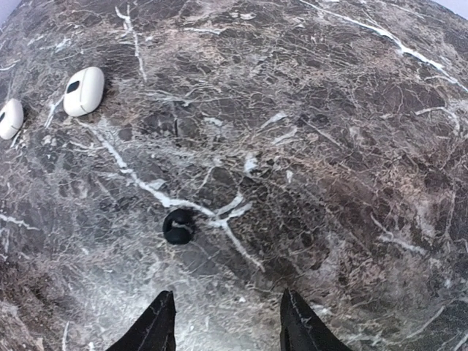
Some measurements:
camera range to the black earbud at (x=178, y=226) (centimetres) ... 18.0
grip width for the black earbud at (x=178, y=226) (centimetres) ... 2.3
